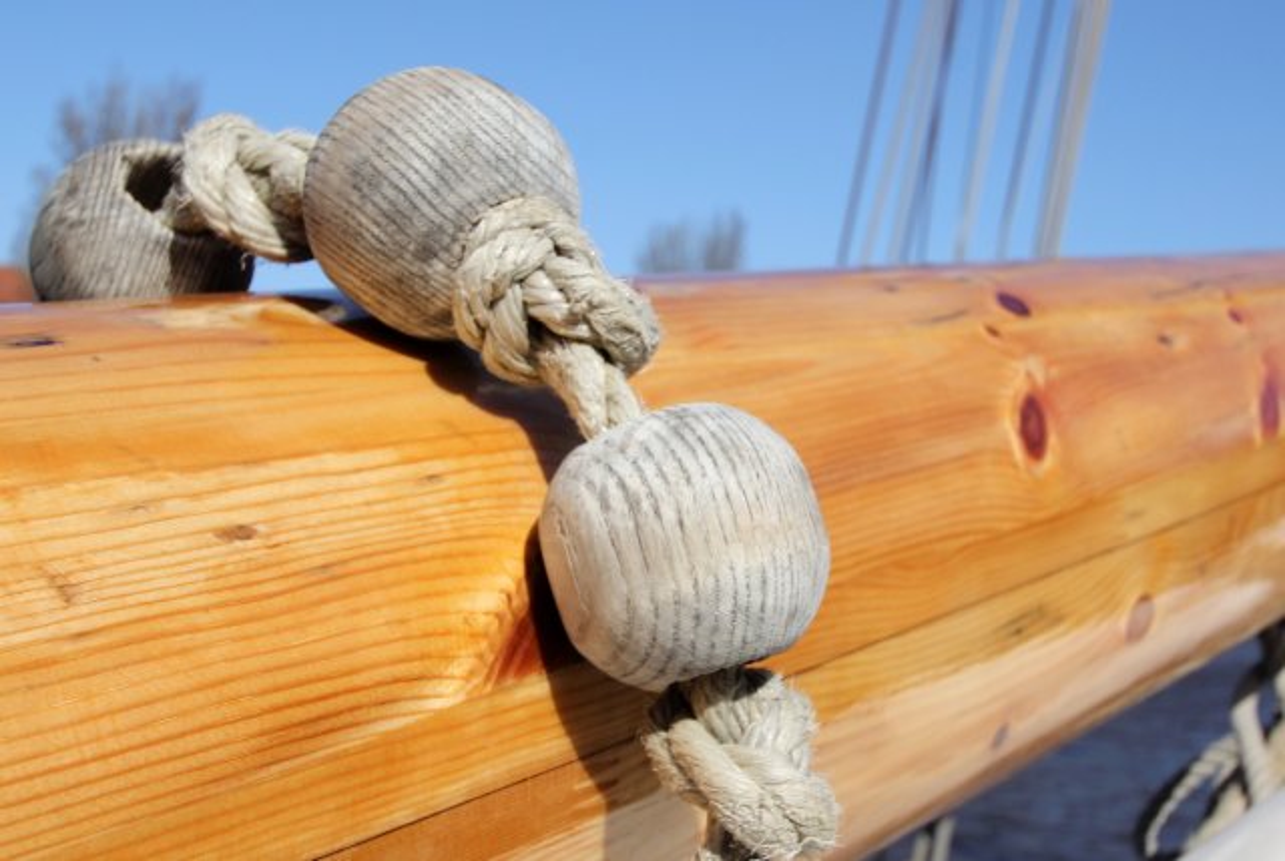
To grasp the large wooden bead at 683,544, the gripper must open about 70 mm.
